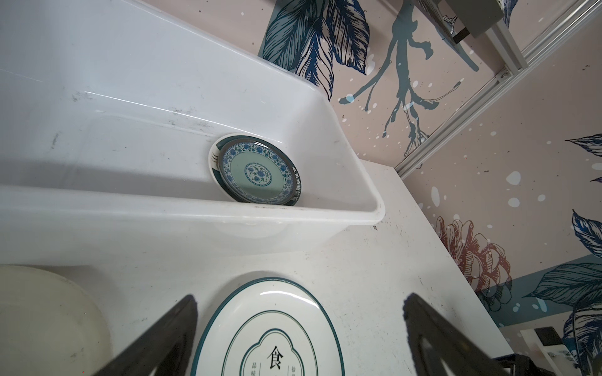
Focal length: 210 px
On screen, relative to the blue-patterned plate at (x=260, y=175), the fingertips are lower.
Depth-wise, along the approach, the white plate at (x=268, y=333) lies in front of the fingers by 4 in.
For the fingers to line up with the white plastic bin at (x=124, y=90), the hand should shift 11 in left.
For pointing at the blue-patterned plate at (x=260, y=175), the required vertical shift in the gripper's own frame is down.
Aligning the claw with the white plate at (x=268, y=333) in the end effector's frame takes 1 in left and 7 in down.
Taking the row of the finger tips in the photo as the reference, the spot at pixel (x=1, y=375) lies below it.
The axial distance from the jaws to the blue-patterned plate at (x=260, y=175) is 12 in.
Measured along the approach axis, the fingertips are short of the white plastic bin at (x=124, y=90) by 12 in.
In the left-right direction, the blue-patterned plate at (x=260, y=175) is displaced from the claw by 3 in left.
